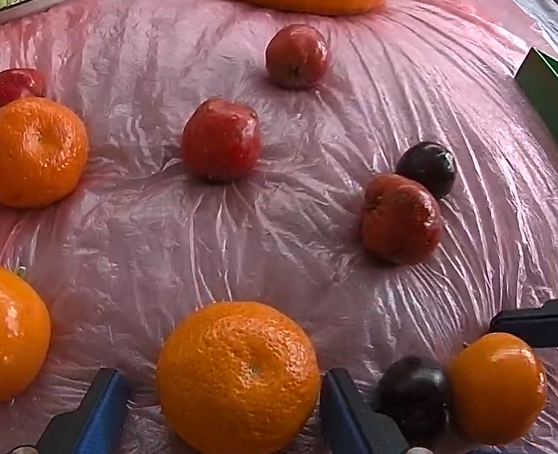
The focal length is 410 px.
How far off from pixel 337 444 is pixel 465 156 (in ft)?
0.508

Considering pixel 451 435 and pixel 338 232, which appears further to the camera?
pixel 338 232

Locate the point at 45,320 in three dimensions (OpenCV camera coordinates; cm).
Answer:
(-6.7, 2.6, 10.1)

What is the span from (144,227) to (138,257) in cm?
1.2

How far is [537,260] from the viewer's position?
0.528 feet

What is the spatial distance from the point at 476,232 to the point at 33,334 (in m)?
0.169

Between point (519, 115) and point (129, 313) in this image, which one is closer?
point (129, 313)

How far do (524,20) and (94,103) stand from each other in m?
0.449

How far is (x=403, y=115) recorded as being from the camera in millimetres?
199

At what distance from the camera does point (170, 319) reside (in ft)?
0.384

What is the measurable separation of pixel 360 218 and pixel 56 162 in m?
0.114

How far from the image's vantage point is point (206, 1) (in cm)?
25.8

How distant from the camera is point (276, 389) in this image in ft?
0.307

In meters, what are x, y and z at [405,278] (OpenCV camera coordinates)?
(0.046, 0.018, 0.142)

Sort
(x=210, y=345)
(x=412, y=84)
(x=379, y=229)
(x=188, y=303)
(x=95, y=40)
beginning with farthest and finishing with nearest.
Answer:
(x=412, y=84) → (x=95, y=40) → (x=379, y=229) → (x=188, y=303) → (x=210, y=345)

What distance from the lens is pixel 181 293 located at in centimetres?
12.2

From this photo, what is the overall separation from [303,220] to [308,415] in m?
0.070

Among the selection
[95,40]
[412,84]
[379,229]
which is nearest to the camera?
[379,229]

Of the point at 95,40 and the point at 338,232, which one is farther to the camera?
the point at 95,40

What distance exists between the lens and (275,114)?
0.594 feet

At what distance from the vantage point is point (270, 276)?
13.0 centimetres

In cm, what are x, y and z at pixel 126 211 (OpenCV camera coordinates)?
(-5.3, -0.6, 13.7)

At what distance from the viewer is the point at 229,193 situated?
15.3 cm
